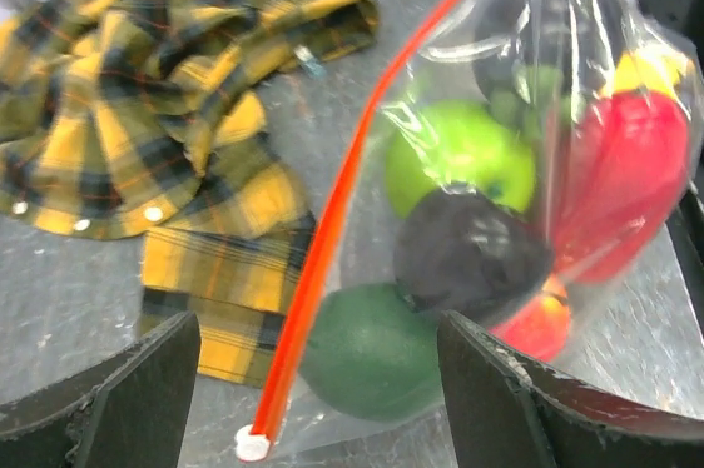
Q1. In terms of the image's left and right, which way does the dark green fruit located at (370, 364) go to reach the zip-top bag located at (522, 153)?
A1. right

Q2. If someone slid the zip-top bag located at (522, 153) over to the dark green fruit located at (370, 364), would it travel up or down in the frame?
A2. down

